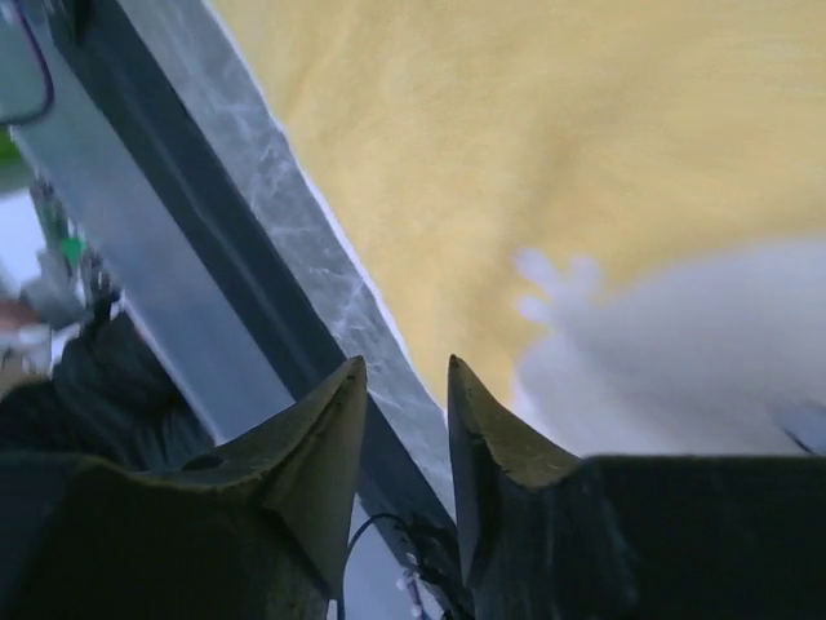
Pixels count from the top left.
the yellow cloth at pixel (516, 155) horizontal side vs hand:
Right.
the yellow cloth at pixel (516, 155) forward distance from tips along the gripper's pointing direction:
5.5 centimetres.
